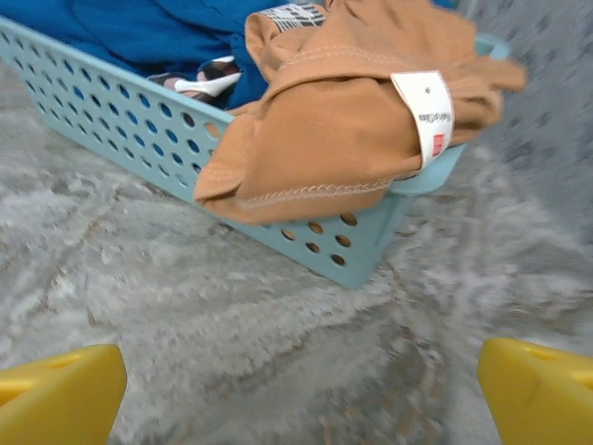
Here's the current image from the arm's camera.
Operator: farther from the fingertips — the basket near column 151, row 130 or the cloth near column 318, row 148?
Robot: the basket
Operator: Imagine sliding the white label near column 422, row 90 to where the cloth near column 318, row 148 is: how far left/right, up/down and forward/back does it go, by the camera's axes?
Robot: left: 3.9 centimetres, down: 2.4 centimetres, back: 1.3 centimetres
